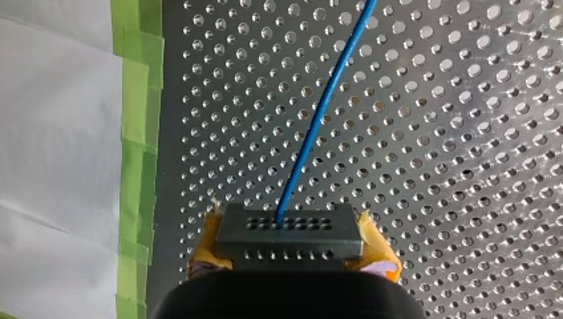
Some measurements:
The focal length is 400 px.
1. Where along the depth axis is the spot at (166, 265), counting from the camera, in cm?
46.2 cm
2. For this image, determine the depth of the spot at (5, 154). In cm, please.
48.3 cm
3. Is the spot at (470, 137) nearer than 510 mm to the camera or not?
yep
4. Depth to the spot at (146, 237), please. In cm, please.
45.2 cm
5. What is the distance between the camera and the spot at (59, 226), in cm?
50.0 cm
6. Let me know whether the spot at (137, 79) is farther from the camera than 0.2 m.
yep
